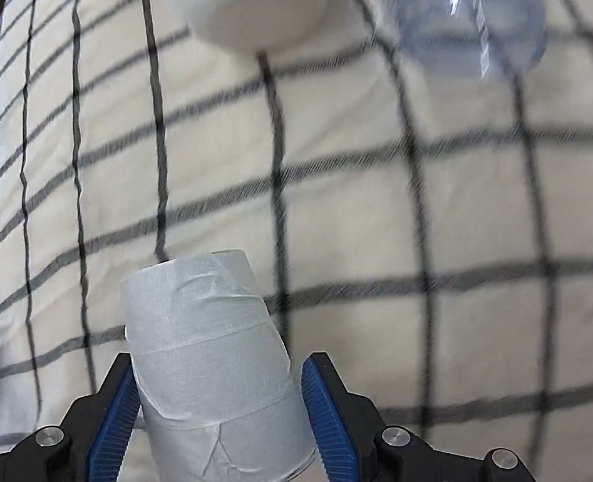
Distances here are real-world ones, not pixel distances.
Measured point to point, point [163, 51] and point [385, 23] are 11.9 cm apart.
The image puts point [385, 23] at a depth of 15.3 cm.
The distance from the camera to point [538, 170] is 13.2 cm.
